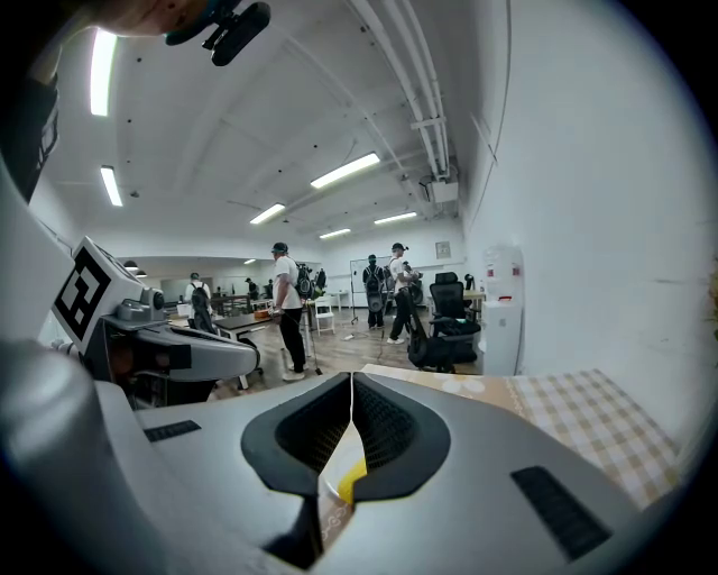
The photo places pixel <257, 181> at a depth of 298 centimetres.
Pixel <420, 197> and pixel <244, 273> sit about 524 centimetres from each other.
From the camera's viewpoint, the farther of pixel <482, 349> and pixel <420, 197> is pixel <420, 197>.
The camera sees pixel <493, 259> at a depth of 110 centimetres.
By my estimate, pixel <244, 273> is 449 centimetres from the camera.
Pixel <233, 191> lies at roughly 310 centimetres from the camera.
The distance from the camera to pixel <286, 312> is 169 centimetres.
